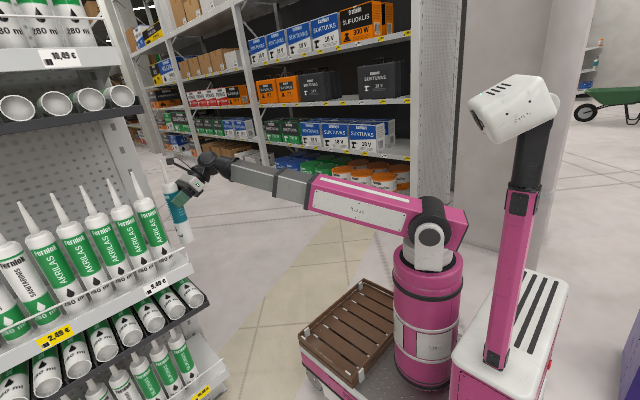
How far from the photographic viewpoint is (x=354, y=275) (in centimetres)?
215.8

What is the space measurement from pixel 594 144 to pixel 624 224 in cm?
268.5

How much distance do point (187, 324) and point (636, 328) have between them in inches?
76.06

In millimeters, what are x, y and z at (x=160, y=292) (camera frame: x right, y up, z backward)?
(-500, -290, -910)

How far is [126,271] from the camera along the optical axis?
0.802 meters

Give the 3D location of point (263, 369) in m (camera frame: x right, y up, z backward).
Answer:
(-0.299, -0.896, -1.535)

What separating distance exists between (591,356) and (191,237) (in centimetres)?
190.8

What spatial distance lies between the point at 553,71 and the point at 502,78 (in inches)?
15.39

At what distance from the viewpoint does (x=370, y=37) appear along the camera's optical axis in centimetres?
238.9

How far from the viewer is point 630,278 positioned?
71.64 inches

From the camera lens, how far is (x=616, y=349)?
1414 mm

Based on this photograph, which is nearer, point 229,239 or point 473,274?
point 473,274

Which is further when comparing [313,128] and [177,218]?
[313,128]

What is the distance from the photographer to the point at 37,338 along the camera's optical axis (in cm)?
67.7

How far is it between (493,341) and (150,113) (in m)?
8.089

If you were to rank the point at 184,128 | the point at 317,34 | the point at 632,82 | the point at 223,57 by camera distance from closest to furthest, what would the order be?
the point at 317,34 → the point at 223,57 → the point at 184,128 → the point at 632,82

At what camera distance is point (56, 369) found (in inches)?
27.55

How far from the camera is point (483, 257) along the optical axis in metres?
2.177

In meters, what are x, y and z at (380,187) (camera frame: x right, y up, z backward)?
(0.602, 0.124, -2.886)

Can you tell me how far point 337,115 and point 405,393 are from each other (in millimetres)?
3179

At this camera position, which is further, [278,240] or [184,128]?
[184,128]

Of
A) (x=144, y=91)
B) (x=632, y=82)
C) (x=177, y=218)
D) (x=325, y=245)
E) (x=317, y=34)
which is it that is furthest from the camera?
(x=632, y=82)

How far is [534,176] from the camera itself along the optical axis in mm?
498
